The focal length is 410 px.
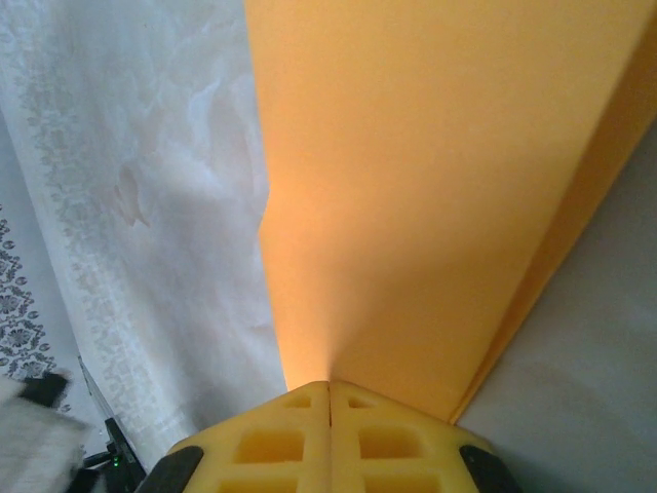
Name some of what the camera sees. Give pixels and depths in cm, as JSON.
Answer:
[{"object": "orange sheet", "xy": [431, 185], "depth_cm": 6.0}]

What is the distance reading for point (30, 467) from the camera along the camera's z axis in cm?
9.7

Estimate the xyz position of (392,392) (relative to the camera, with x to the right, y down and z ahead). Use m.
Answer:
(0.013, 0.028, 0.080)

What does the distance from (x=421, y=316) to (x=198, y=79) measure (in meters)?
0.082

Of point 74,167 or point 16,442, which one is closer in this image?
point 16,442

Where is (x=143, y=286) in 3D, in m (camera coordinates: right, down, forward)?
(-0.096, 0.018, 0.209)

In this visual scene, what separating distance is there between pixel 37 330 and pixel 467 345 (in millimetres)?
786

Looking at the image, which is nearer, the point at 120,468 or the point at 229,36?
the point at 229,36

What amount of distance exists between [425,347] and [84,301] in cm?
43.2

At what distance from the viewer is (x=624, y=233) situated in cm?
4.3

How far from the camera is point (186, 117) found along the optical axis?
115mm

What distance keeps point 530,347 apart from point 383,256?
0.027m

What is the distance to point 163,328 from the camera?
199mm

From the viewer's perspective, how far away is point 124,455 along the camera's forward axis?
0.462 metres

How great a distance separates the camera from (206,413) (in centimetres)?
18.3

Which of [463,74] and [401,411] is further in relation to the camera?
[401,411]

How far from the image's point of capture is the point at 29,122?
14.46 inches

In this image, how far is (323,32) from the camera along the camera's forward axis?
66 mm
